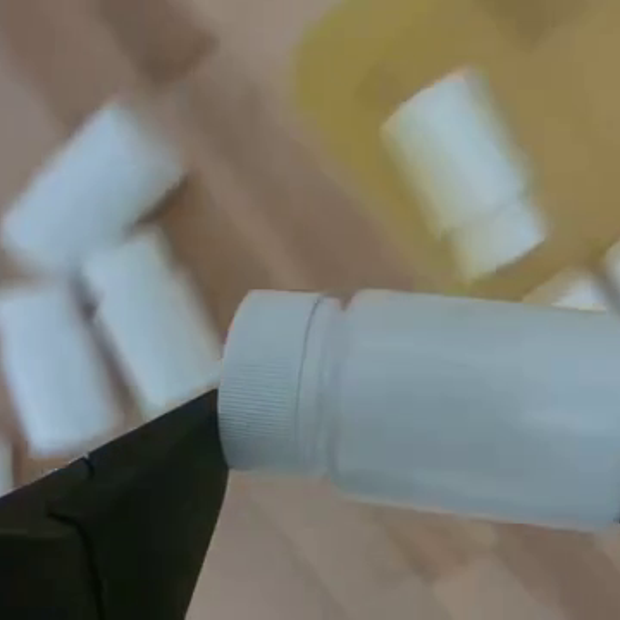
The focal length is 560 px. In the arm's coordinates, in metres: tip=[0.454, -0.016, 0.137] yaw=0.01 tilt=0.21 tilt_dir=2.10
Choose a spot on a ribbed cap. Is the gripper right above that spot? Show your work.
Ribbed cap: at (259, 409)
Going straight down, the gripper lands at: (415, 408)
Offset right in the image ≈ -0.025 m
Offset up in the image ≈ 0.006 m
Image right, in the arm's axes = (cos(yaw), sin(yaw)) = (cos(0.01), sin(0.01)) = (1.000, 0.010)
Image up, in the arm's axes = (-sin(yaw), cos(yaw)) = (-0.010, 1.000)
Move = offset right × image right + offset up × image up = -0.025 × (1.000, 0.010) + 0.006 × (-0.010, 1.000) = (-0.025, 0.006) m
Target = tip + move = (0.454, -0.016) + (-0.025, 0.006) = (0.429, -0.010) m
Length of the move = √((-0.025)² + 0.006²) = 0.026 m
Lined up (within 0.02 m)? 0.026 ≥ 0.02, so no
